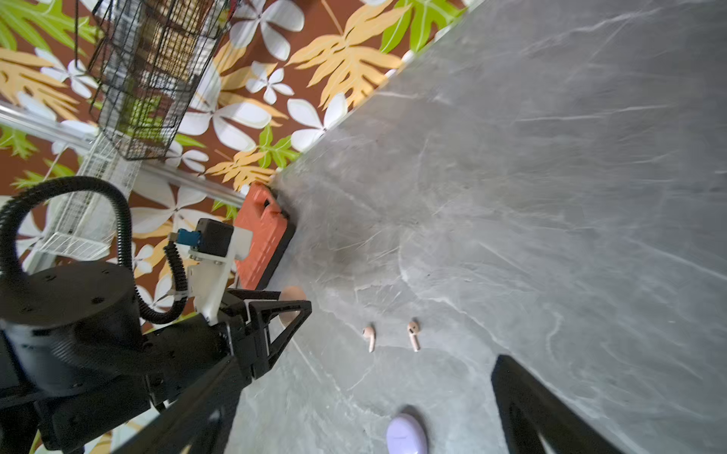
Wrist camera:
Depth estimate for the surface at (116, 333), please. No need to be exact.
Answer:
0.17 metres.
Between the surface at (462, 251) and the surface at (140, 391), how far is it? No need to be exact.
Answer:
0.33 metres.
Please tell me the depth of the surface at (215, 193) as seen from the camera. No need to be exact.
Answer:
0.89 metres.
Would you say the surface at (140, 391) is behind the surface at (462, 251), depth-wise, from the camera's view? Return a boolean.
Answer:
False
